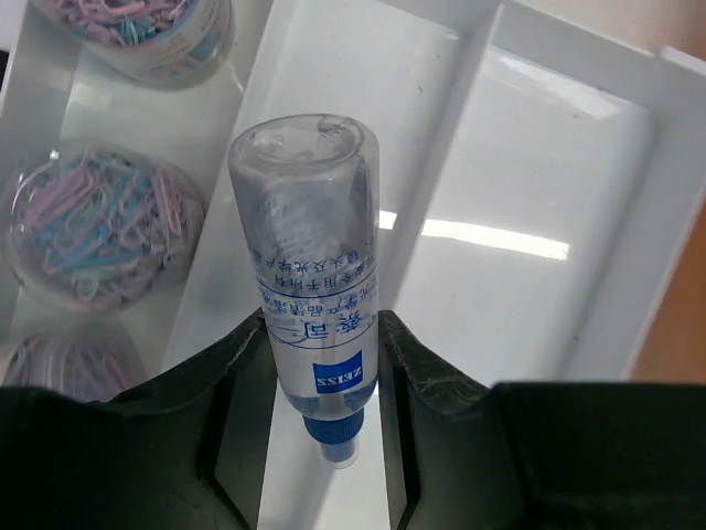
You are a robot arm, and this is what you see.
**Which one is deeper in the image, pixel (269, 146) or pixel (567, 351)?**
Pixel (567, 351) is farther.

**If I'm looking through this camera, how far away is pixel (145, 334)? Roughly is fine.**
Maybe 198 millimetres.

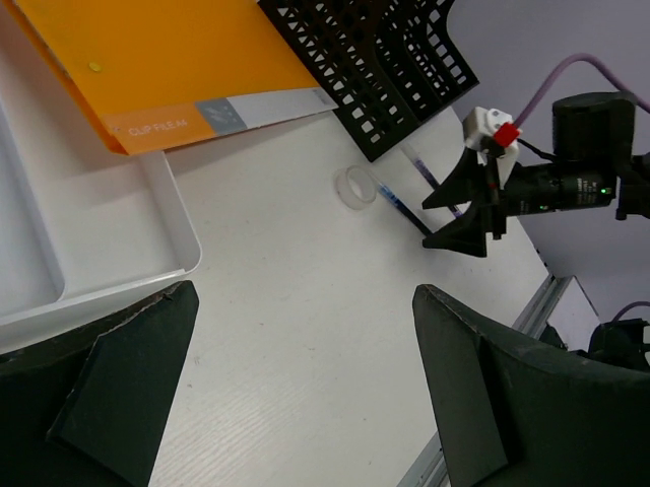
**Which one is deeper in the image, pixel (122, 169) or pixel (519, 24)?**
Pixel (519, 24) is farther.

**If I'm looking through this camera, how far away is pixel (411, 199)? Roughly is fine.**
Maybe 562 millimetres.

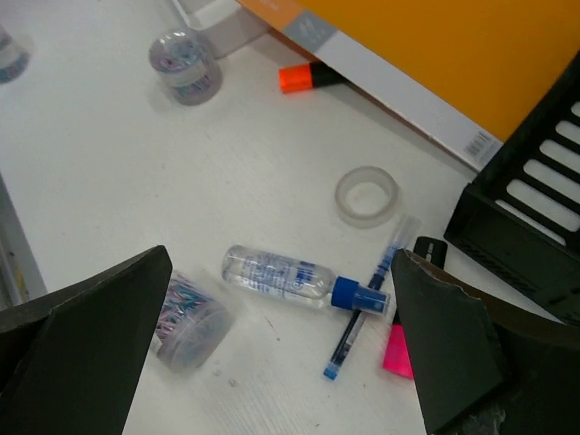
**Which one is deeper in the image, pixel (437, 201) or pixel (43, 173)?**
Pixel (43, 173) is farther.

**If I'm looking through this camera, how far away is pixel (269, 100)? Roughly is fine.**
Maybe 401 millimetres.

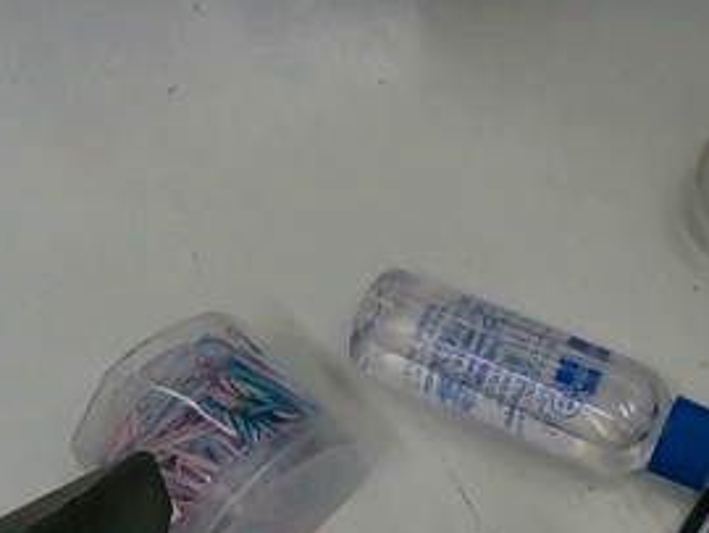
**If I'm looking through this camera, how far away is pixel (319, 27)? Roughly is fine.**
Maybe 361 millimetres.

